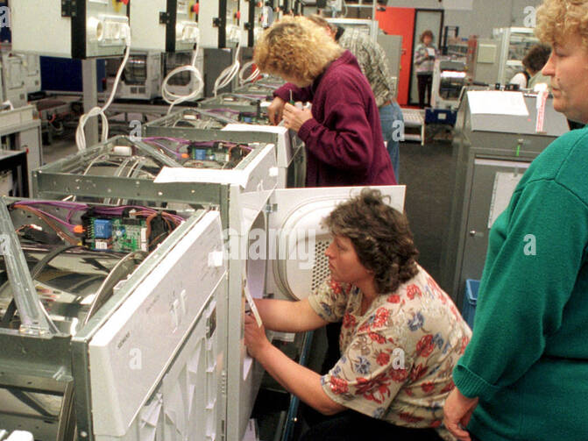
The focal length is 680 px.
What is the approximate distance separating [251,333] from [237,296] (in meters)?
0.19

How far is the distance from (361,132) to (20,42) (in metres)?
1.27

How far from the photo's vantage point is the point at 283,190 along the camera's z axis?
2385 millimetres

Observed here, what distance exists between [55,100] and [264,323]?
6.14 metres

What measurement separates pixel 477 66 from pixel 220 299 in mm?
9044

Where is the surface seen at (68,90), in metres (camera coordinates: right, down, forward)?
(-2.63, -1.50, 7.98)

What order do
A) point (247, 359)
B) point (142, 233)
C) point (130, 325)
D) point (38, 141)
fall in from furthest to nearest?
point (38, 141), point (247, 359), point (142, 233), point (130, 325)

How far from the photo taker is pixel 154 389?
1120 mm

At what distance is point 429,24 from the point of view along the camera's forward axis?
12.6 m

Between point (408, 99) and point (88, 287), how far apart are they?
1114 cm

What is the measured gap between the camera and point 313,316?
219 cm

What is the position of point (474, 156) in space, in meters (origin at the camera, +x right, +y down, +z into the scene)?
(0.80, -0.28, 3.08)

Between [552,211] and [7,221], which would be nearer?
[552,211]

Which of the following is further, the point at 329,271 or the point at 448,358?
the point at 329,271

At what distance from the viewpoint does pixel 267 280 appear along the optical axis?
2.42 m

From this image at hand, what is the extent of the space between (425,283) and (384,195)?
24.8 inches

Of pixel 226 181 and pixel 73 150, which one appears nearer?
pixel 226 181

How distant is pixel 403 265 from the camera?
1.87 meters

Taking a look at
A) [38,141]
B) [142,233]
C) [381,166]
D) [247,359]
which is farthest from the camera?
[38,141]

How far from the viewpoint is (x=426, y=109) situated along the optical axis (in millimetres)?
10657

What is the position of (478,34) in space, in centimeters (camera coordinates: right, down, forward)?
(361, -360, 1387)

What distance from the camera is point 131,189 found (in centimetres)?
183

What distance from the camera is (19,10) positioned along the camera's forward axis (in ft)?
7.49
